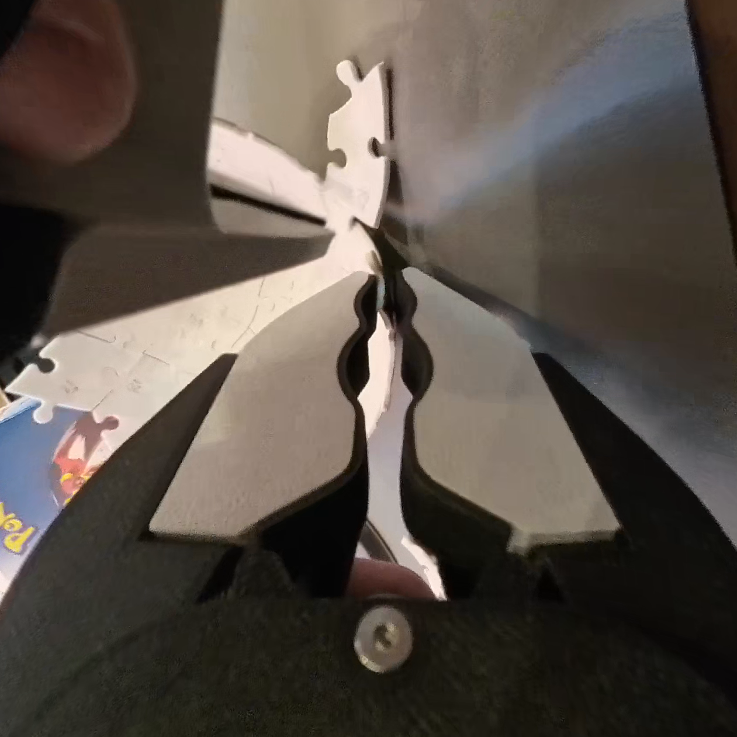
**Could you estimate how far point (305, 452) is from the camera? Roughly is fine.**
0.08 meters.

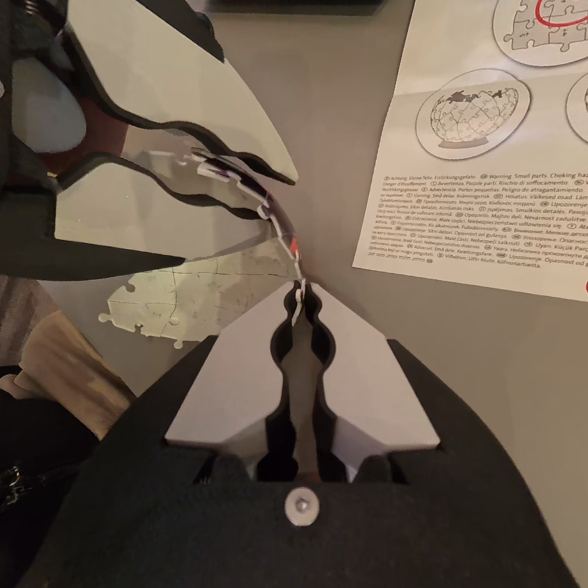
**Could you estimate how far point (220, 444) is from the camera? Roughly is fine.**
0.06 meters.

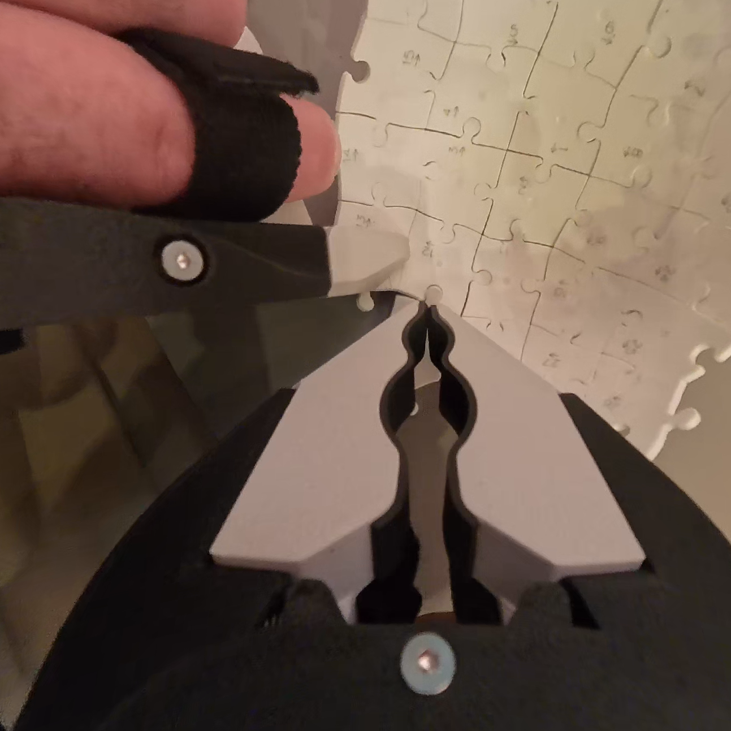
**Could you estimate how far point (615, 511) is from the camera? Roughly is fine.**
0.07 meters.

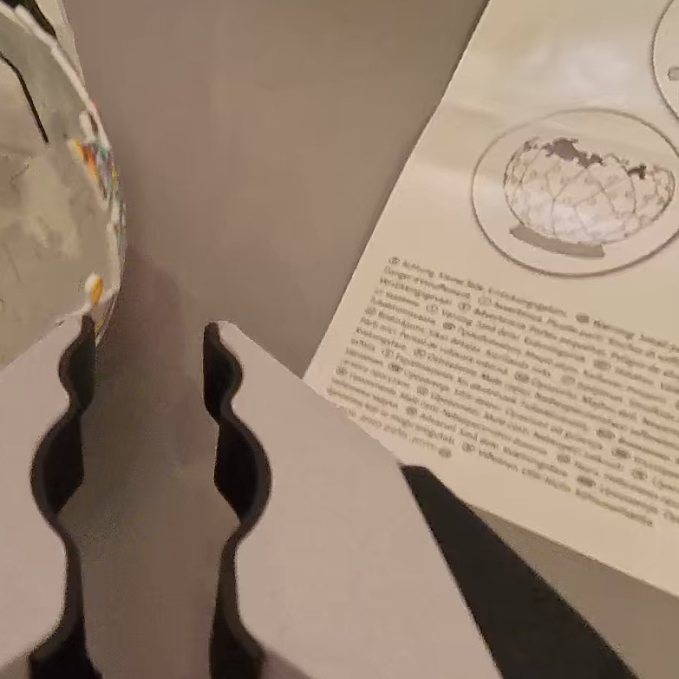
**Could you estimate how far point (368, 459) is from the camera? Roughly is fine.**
0.10 meters.

